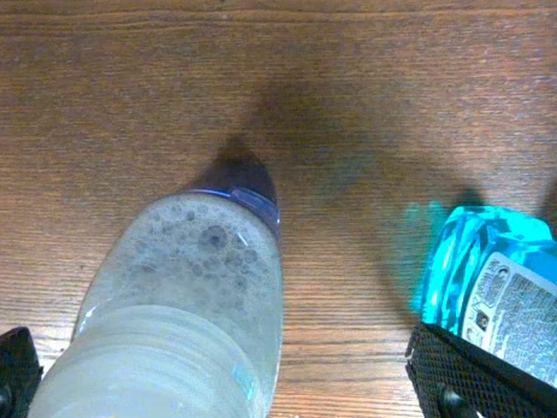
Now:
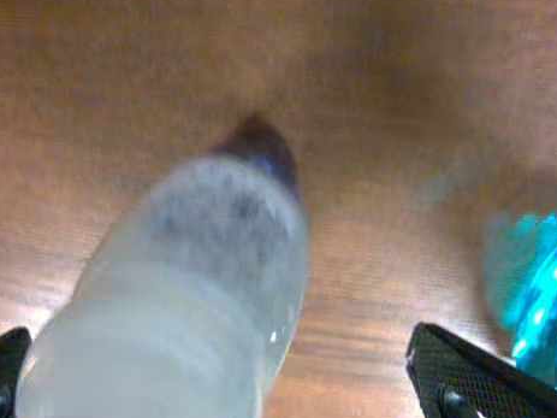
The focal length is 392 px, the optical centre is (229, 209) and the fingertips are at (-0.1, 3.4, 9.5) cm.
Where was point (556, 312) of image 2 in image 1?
[446, 291]
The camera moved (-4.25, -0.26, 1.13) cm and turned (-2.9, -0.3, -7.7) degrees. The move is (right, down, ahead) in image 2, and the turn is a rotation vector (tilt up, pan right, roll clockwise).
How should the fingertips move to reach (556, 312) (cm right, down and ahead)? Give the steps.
Match in image 1: (446, 291)
Lens distortion: small
Without the rotation = (446, 291) rotated by (2.9, 0.3, 7.7) degrees = (435, 299)
Disparity in x = 435 - 556 = -121 px
Pixels from centre = 435 - 229 = 206 px
Depth = (focal length · move right - pixels from centre · move ahead) / disparity = (392 · (-4.25) - 206 · 1.13) / (-121) = (-1666 - 232.78) / (-121) = -1898.78 / (-121) = 15.7 cm
Right of the camera ≈ 13.3 cm
Down from the camera ≈ 4.2 cm
Offset = (right, down, depth) - fingertips = (13.3, 4.2, 15.7) - (-0.1, 3.4, 9.5) = (13.4, 0.8, 6.2) cm
Between the fingers? no
